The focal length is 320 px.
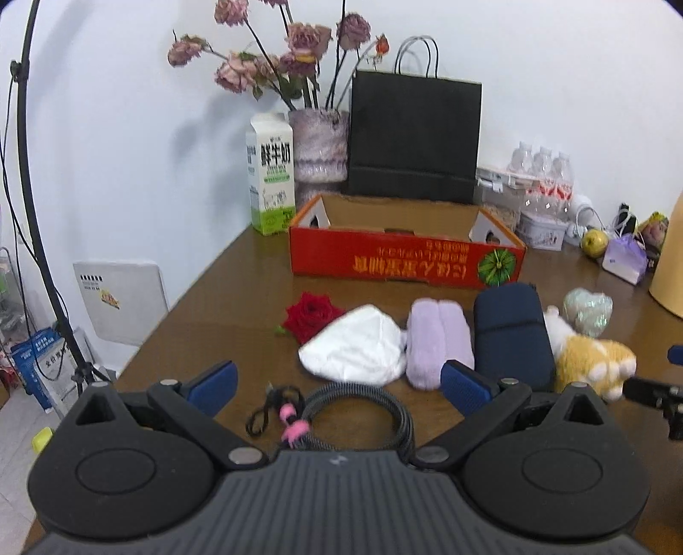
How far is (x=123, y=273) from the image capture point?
0.84m

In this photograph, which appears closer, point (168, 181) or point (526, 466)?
point (526, 466)

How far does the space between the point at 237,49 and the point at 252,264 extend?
53.9 cm

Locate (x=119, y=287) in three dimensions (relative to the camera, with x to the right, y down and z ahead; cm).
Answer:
(-72.3, 1.0, 86.8)

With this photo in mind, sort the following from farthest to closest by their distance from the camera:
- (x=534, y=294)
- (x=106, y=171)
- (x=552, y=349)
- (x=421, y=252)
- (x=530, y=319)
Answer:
(x=106, y=171)
(x=421, y=252)
(x=534, y=294)
(x=530, y=319)
(x=552, y=349)

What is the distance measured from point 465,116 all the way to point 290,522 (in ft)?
2.13

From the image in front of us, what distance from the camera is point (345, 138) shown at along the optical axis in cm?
57.5

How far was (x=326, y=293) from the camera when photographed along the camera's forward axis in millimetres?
402

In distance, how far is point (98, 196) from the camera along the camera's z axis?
73.9 centimetres

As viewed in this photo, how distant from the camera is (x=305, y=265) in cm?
43.5

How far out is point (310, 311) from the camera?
0.999ft

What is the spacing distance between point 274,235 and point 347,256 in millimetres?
228

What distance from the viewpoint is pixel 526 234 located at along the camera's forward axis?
61.4cm

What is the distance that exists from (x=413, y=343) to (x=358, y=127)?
46.0 cm

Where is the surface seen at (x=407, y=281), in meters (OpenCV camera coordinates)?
(0.094, -0.005, 0.435)

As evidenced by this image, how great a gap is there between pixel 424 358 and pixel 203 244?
73.0 centimetres

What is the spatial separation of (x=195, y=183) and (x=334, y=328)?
2.102 ft

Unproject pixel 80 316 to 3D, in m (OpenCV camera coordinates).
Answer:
(-1.035, 0.128, 0.956)

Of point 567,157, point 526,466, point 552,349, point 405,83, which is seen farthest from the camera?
point 567,157

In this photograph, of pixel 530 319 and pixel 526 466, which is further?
pixel 530 319

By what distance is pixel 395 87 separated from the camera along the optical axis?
1.700 ft

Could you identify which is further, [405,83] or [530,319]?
[405,83]

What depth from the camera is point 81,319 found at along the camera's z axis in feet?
3.15
